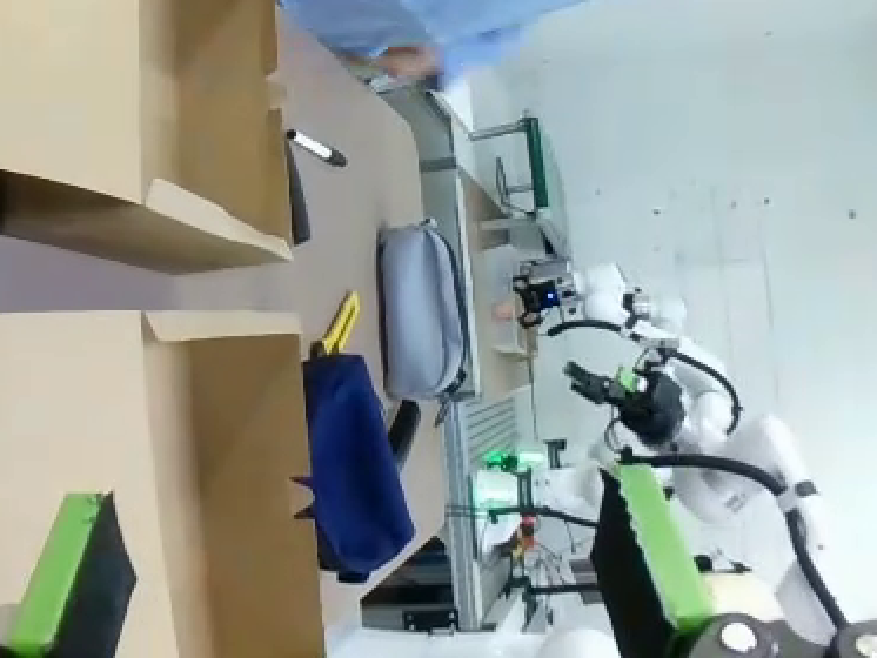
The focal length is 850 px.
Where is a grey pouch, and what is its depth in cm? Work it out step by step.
Pixel: (426, 348)
Edges: (418, 224), (427, 398)
Size in the image = sqrt((427 - 418)^2 + (398 - 224)^2) = 174 px
Real size: about 20.8 cm
Depth = focal length * real size / size in the image = 850 * 20.8 / 174 = 101.6 cm
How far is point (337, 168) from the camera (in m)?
0.90
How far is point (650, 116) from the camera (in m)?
3.30
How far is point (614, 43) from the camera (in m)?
3.36
